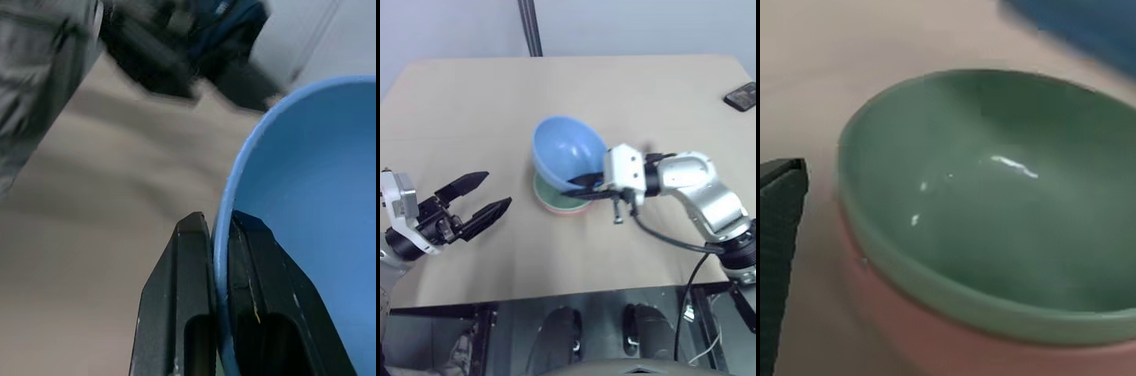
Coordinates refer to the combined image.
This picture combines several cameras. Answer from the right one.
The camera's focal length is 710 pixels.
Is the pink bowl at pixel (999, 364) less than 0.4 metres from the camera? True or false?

true

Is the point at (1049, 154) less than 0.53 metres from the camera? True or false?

true

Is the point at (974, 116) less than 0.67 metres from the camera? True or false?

true

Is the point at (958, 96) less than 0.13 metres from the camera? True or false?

false

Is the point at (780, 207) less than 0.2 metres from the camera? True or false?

true

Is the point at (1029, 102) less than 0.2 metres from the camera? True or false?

false

